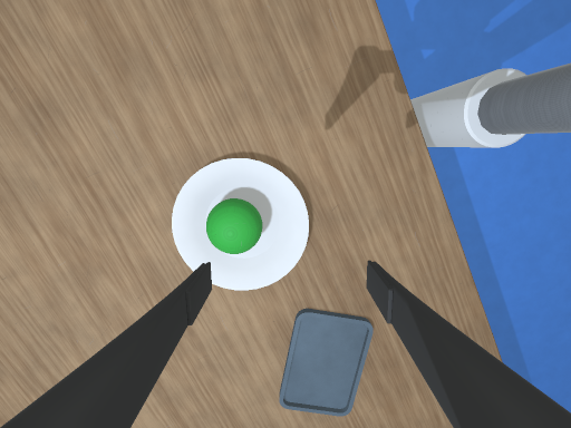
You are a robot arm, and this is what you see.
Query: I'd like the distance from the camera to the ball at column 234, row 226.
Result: Approximately 33.5 cm.
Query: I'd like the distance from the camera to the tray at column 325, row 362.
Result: Approximately 45.2 cm.
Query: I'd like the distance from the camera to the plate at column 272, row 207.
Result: Approximately 39.8 cm.
